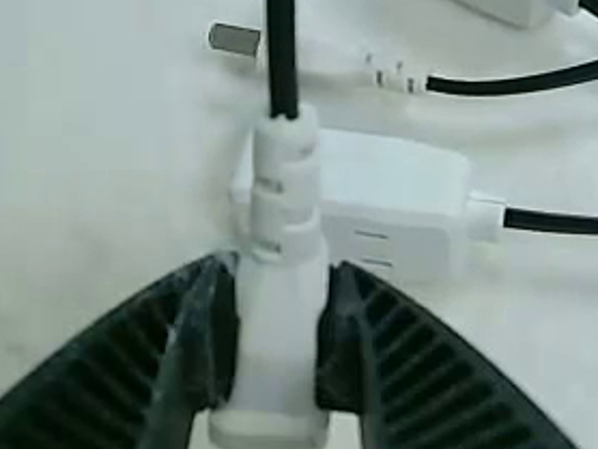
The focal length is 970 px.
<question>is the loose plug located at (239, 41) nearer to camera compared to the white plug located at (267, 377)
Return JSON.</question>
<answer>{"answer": false}</answer>
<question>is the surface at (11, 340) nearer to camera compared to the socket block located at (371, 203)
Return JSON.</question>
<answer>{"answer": false}</answer>
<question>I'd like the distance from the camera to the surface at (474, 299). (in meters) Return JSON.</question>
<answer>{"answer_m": 0.209}</answer>
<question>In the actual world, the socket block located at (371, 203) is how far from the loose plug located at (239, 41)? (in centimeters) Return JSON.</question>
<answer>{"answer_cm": 5.9}</answer>
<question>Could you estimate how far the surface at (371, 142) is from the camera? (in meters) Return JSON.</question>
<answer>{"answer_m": 0.198}</answer>
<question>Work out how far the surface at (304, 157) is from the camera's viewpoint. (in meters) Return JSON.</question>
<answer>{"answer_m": 0.129}</answer>
